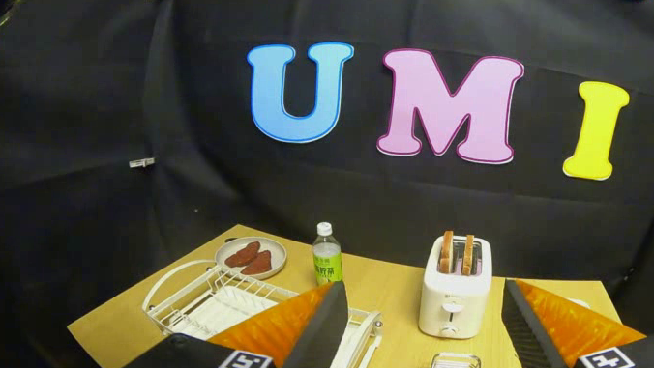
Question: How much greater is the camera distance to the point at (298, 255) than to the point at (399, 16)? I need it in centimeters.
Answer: Taking the point at (399, 16) as the reference, the point at (298, 255) is farther away by 16.8 centimetres.

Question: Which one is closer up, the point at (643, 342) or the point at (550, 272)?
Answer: Weighing the point at (643, 342) against the point at (550, 272) for camera distance, the nearer is the point at (643, 342).

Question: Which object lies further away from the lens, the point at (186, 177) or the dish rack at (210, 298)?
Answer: Between the point at (186, 177) and the dish rack at (210, 298), the object deeper in the scene is the point at (186, 177).

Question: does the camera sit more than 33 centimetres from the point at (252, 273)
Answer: Yes.

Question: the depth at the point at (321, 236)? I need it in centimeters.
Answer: The camera is separated from the point at (321, 236) by 63.2 centimetres.

